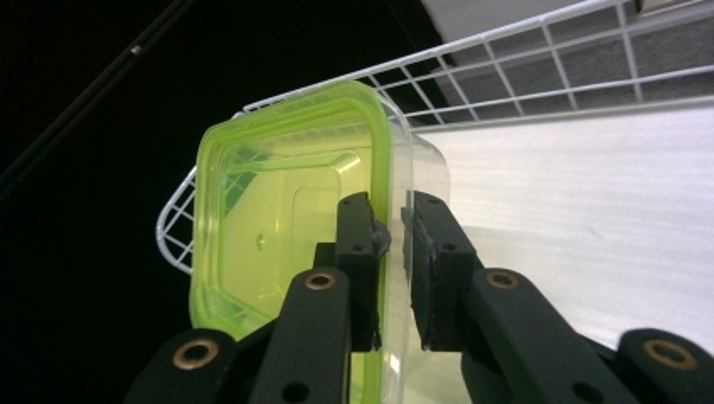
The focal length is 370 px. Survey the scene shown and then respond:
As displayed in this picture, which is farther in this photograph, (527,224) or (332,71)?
(332,71)

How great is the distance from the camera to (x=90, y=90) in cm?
94.8

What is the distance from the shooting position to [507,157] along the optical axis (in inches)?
7.11

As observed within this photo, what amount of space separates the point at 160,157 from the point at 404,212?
1.146 meters

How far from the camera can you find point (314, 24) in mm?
1286

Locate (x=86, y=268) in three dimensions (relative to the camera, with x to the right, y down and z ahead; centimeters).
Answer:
(-73.5, 18.3, 99.0)

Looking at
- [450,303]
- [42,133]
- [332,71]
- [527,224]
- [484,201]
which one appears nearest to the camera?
[450,303]

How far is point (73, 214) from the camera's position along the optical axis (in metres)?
0.958

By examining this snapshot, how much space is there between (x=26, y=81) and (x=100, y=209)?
0.346 meters

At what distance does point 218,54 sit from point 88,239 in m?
0.656

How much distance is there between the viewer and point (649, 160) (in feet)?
0.446

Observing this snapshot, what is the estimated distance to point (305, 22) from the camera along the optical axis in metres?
1.295

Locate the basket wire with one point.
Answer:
(538, 64)

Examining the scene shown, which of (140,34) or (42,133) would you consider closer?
(42,133)

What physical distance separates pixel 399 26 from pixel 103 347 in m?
1.303

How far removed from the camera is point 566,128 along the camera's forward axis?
6.57 inches

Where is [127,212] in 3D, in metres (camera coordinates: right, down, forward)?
(-0.654, 0.033, 1.039)

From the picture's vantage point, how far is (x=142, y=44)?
39.80 inches
